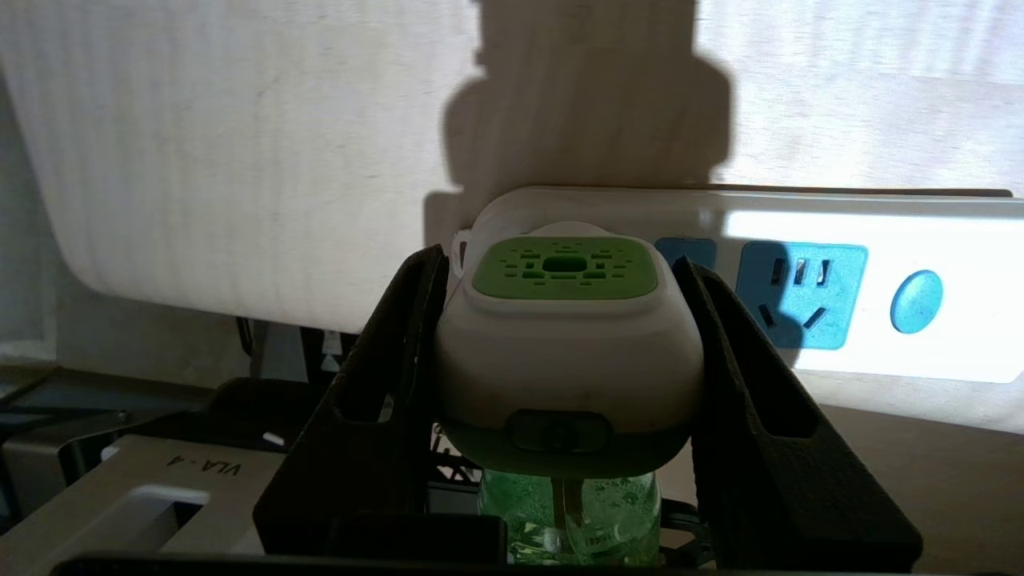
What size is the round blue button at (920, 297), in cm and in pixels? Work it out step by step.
Physical size ≈ 2.3 cm
Opposite edges: (898, 330), (936, 274)
Apparent size = √((936 - 898)² + (330 - 274)²) = 68 px
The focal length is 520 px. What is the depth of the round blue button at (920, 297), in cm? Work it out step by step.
Distance from the camera = focal length × physical size / apparent size = 520 × 2.3 / 68 = 17.6 cm
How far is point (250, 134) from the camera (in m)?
0.204
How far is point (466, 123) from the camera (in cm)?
18.8
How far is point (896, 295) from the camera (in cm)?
18.2
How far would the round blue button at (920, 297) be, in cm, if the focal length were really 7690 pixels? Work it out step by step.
Distance from the camera = focal length × physical size / apparent size = 7690 × 2.3 / 68 = 260.1 cm
